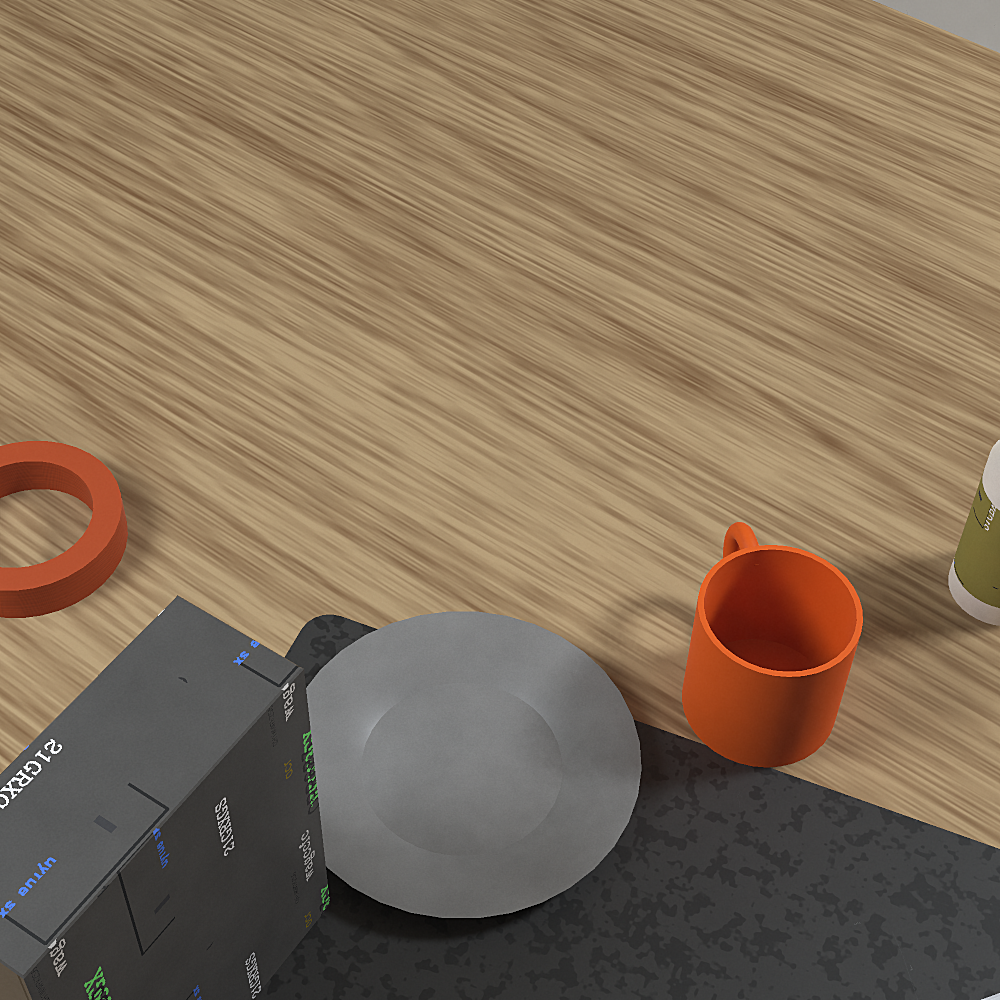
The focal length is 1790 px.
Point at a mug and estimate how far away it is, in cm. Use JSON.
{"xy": [775, 632], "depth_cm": 94.5}
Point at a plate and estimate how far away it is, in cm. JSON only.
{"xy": [469, 764], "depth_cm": 89.8}
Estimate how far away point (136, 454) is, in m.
1.035
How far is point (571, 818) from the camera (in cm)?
87.2
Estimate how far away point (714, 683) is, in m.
0.874
